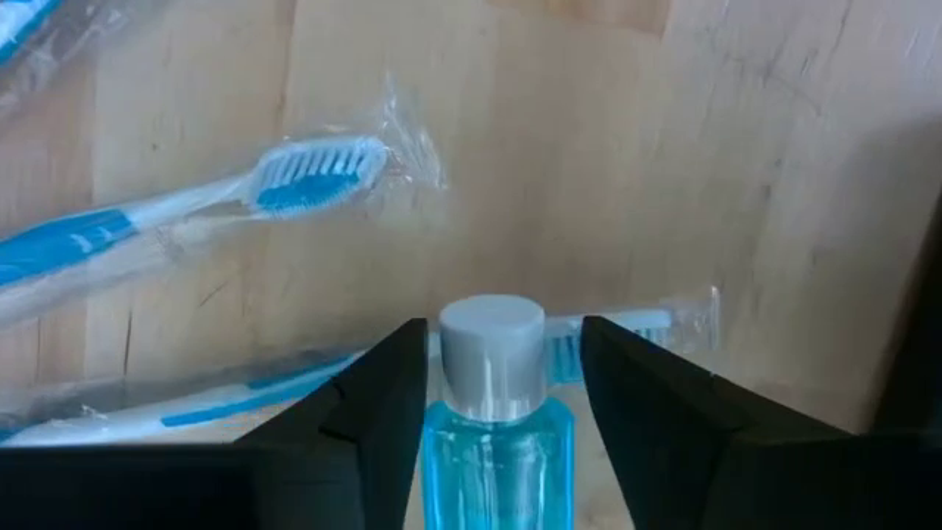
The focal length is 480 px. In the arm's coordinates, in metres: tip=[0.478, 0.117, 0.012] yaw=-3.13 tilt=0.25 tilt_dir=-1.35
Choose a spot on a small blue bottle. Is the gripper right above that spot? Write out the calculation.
Small blue bottle: pixel (495, 427)
Where the gripper would land: (514, 342)
Error right in the picture ≈ -0.004 m
Error up in the picture ≈ -0.014 m
Picture right, in the arm's axes = (cos(yaw), sin(yaw)) = (cos(-3.13), sin(-3.13)) = (-1.000, -0.012)
Picture up, in the arm's axes = (-sin(yaw), cos(yaw)) = (0.012, -1.000)
Move = error right × picture right + error up × picture up = -0.004 × (-1.000, -0.012) + (-0.014) × (0.012, -1.000) = (0.004, 0.014) m
Goal = tip + move = (0.478, 0.117) + (0.004, 0.014) = (0.482, 0.131) m
Distance to move = √(0.004² + 0.014²) = 0.015 m
Lined up (within 0.02 m)? 0.015 < 0.02, so yes
